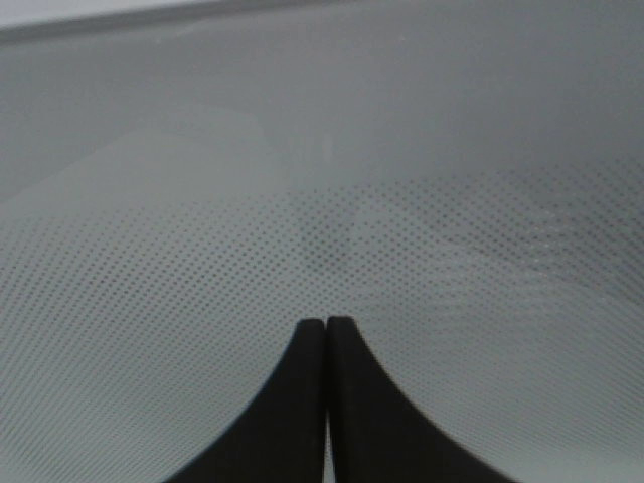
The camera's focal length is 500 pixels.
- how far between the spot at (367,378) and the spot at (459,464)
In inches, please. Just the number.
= 1.1
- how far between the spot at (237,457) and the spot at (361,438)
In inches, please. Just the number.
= 0.7
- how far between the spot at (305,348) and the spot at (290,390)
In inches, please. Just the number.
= 0.6
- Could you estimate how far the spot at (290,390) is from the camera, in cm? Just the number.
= 8.5
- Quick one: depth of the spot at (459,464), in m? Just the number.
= 0.064
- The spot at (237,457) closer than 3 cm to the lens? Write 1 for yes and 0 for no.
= 0
